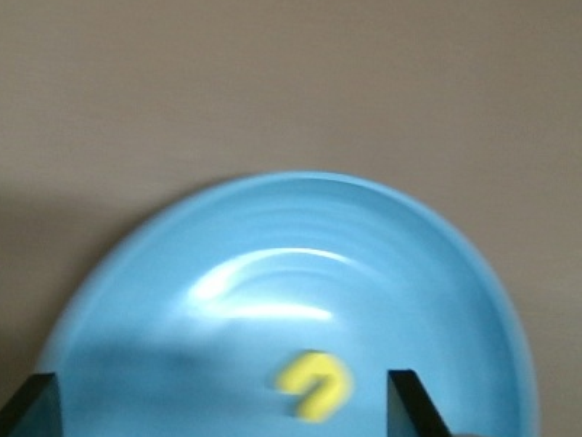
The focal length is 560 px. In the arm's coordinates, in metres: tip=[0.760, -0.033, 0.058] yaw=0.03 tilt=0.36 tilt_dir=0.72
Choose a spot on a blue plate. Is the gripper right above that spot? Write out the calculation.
Blue plate: pixel (221, 354)
Where the gripper would land: (192, 344)
Gap right in the picture ≈ 0.012 m
Gap up in the picture ≈ -0.005 m
Picture right, in the arm's axes = (cos(yaw), sin(yaw)) = (cos(0.03), sin(0.03)) = (1.000, 0.030)
Picture up, in the arm's axes = (-sin(yaw), cos(yaw)) = (-0.030, 1.000)
Move = gap right × picture right + gap up × picture up = 0.012 × (1.000, 0.030) + (-0.005) × (-0.030, 1.000) = (0.012, -0.005) m
Target = tip + move = (0.760, -0.033) + (0.012, -0.005) = (0.772, -0.038) m
Length of the move = √(0.012² + (-0.005)²) = 0.013 m
Lined up (within 0.02 m)? 0.013 < 0.02, so yes
